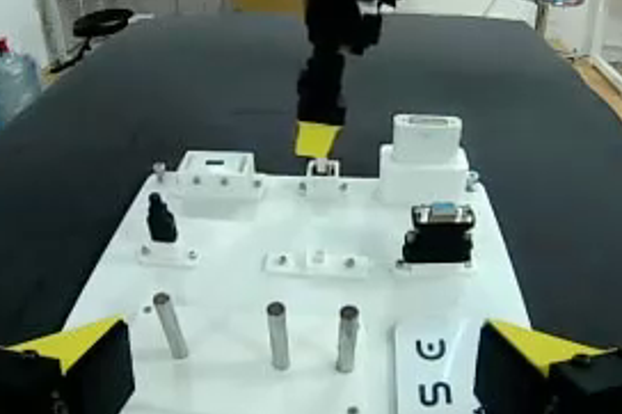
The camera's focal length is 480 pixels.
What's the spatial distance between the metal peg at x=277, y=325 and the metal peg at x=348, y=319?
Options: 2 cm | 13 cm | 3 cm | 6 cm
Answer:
3 cm
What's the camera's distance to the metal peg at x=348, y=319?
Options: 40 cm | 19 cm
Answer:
19 cm
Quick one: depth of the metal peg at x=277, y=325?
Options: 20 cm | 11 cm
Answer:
20 cm
